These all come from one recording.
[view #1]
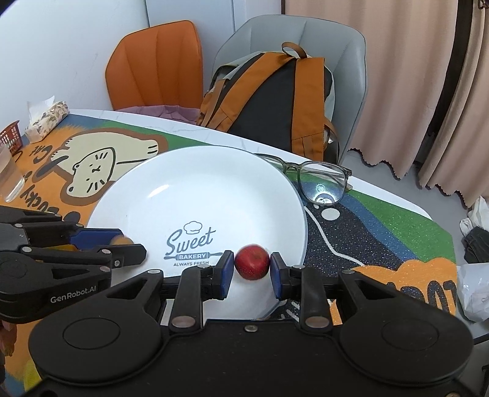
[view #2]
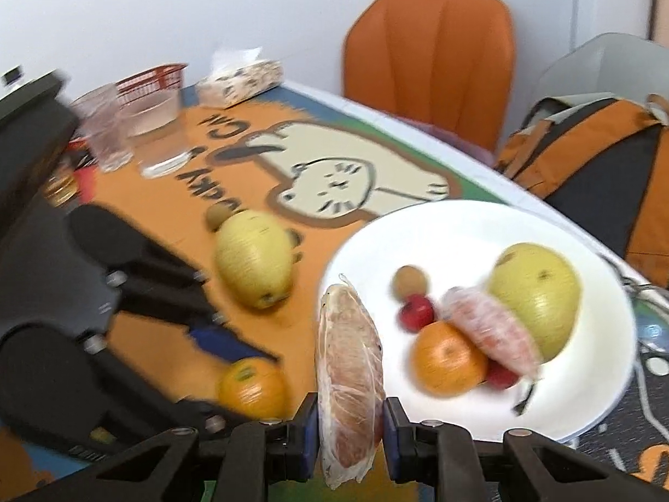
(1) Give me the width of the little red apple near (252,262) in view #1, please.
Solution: 23 millimetres
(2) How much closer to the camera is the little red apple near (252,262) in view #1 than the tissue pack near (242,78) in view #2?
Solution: 497 millimetres
